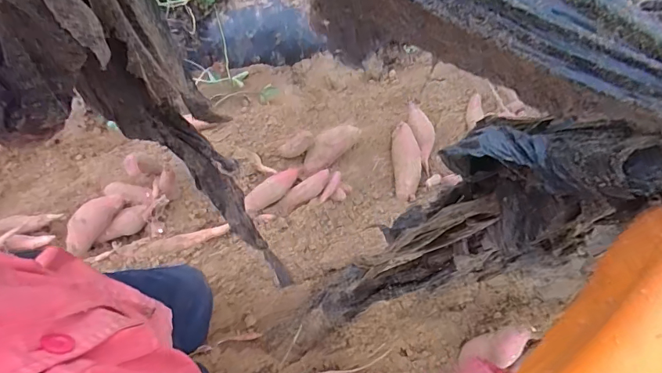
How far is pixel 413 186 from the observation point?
4.455 feet

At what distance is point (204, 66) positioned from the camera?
147.8 centimetres

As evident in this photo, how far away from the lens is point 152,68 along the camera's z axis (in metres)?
0.412

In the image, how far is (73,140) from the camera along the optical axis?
55.50 inches

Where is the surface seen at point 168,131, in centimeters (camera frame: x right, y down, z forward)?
(-19.4, -6.6, 52.0)

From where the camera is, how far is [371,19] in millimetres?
214

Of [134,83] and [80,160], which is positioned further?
[80,160]

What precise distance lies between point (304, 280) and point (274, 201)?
244 millimetres

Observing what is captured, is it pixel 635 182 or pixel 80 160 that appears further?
pixel 80 160

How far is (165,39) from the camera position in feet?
1.480

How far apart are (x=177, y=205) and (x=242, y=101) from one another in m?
0.501

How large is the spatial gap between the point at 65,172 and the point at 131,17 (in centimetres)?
118.6

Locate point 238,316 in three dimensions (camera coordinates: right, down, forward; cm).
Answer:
(-26.1, 36.4, 122.3)

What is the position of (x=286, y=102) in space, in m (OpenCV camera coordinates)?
(-0.165, -0.314, 1.623)

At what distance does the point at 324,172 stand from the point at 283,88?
1.540ft

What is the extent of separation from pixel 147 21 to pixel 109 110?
0.110m

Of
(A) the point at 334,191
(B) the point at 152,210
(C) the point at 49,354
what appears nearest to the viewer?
(C) the point at 49,354

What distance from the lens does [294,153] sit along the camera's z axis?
136.6 centimetres

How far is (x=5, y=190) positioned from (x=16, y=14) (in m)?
1.340

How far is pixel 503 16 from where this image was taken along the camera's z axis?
14.8 cm

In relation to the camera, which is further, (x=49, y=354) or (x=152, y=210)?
(x=152, y=210)

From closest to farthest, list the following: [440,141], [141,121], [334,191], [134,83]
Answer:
[134,83] < [141,121] < [334,191] < [440,141]

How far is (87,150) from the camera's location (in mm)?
1409
